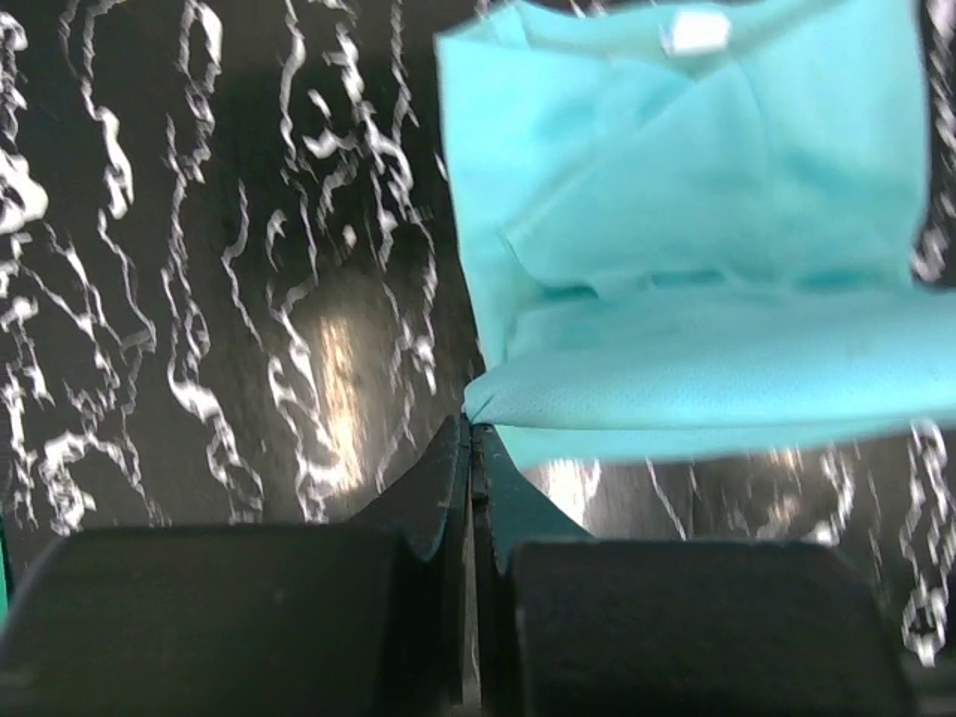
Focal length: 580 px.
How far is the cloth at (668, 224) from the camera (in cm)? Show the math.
Actual span ≈ 23.3 cm
Opposite edges: (459, 242), (925, 203)
Span in pixels = √((925 − 459)² + (242 − 203)²) = 468 px
Distance = focal length × actual span / span in pixels = 580 × 23.3 / 468 = 28.9 cm
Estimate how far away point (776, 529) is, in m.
0.33
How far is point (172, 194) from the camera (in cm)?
30.1
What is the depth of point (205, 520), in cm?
32.3
